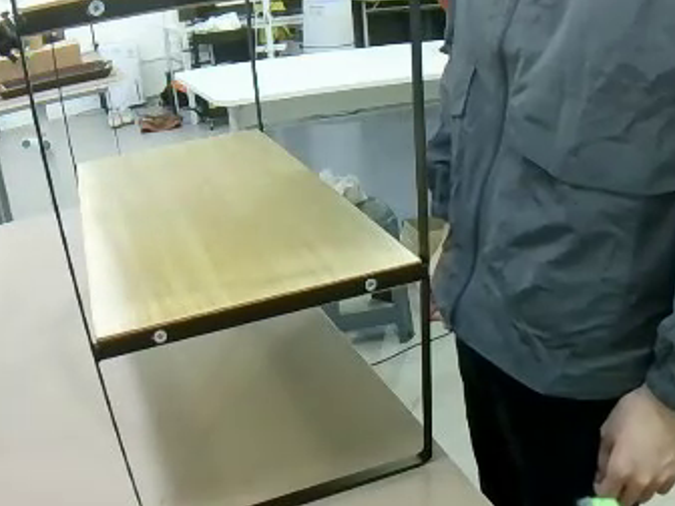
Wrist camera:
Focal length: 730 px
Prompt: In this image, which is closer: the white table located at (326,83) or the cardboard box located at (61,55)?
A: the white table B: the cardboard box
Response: A: the white table

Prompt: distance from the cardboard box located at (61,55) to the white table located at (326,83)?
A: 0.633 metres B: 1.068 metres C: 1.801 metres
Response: B: 1.068 metres

